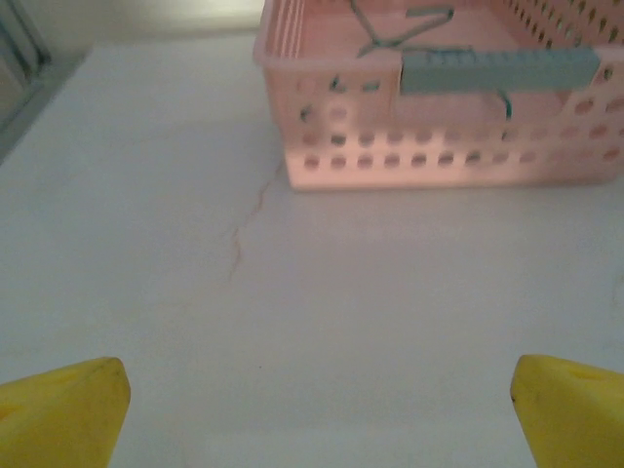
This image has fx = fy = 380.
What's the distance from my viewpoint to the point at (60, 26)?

That's 0.423 m.

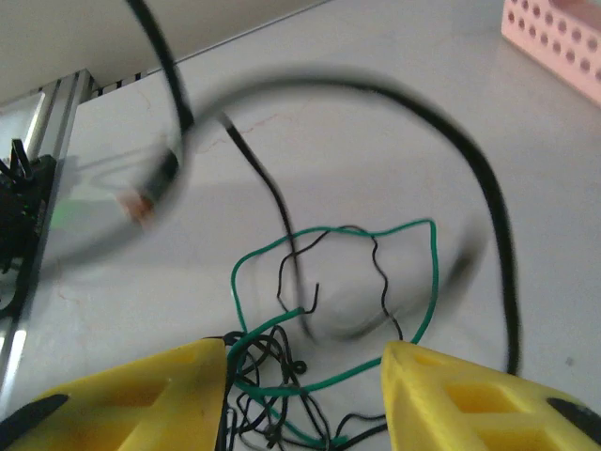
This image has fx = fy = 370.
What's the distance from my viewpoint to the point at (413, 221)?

That's 0.241 m.

